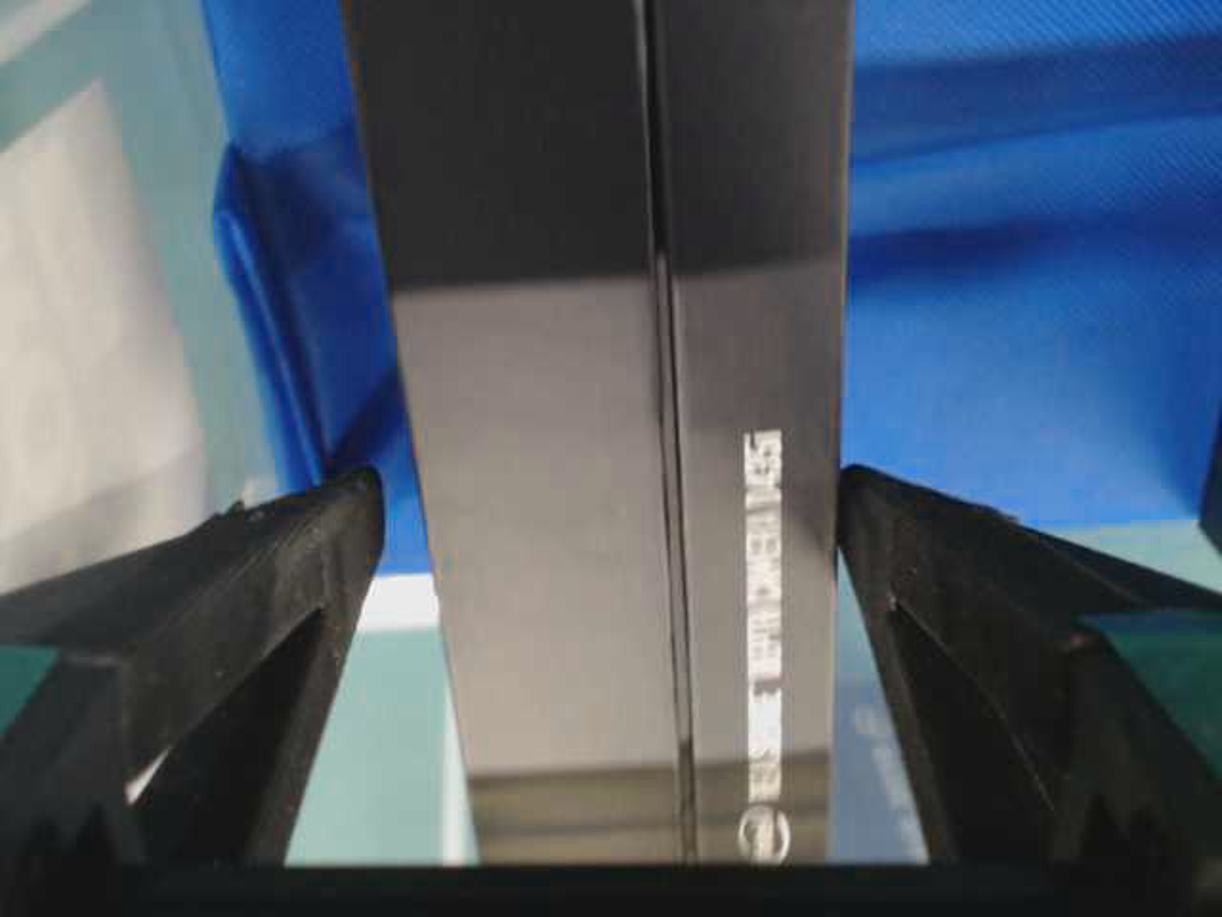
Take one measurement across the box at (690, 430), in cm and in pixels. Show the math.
Real span ≈ 5.1 cm
Edges: (415, 430), (839, 430)
Apparent span = 839 - 415 = 424 px
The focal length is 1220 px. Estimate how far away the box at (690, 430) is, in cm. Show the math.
Depth = focal length × real span / apparent span = 1220 × 5.1 / 424 = 14.7 cm
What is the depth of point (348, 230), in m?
0.22
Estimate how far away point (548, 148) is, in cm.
12.9
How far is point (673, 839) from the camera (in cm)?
18.1
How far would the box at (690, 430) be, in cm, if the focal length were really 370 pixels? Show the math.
Depth = focal length × real span / apparent span = 370 × 5.1 / 424 = 4.5 cm
